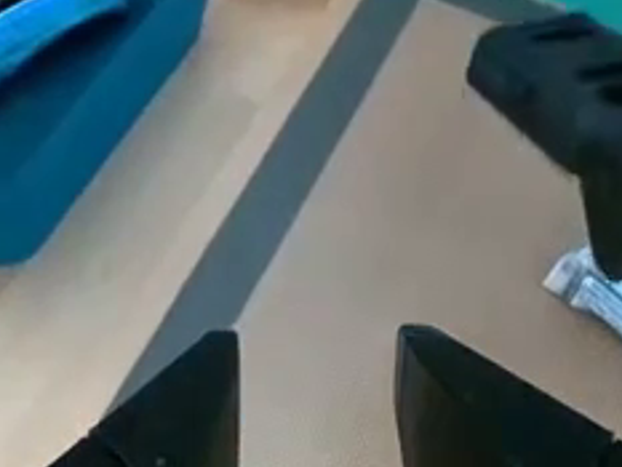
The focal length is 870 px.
[request] What's the range from the camera to the spot at pixel <399, 57>?
[reply] 43.7 cm
[request] Can you tell how far the spot at pixel <457, 230> is from the camera?
[reply] 38.7 cm
[request] At what distance from the camera does the spot at pixel <353, 172> appear?
[reply] 39.5 cm
[request] Nearer to camera: the spot at pixel <97, 324>, or the spot at pixel <596, 124>?
[reply] The spot at pixel <596, 124>
[request] What depth would a depth sensor at the camera report for the spot at pixel <609, 446>?
[reply] 7.5 cm
[request] What is the true 3D distance from the spot at pixel <609, 446> to the spot at pixel <97, 324>?
[reply] 28.5 cm
